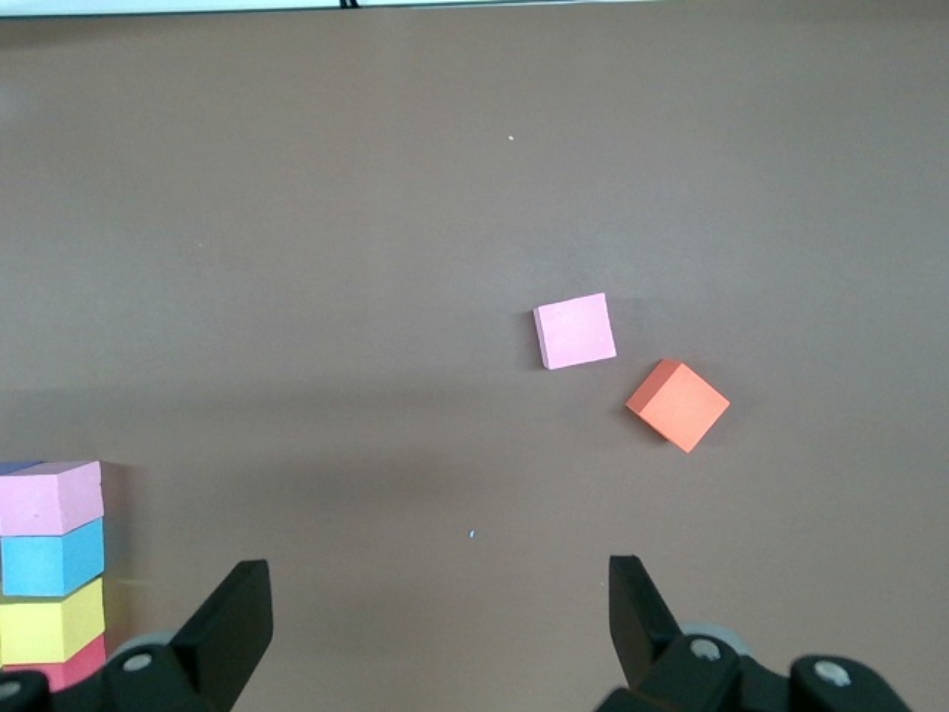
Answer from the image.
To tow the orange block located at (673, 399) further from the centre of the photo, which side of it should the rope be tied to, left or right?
right

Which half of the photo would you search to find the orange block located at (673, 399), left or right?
right

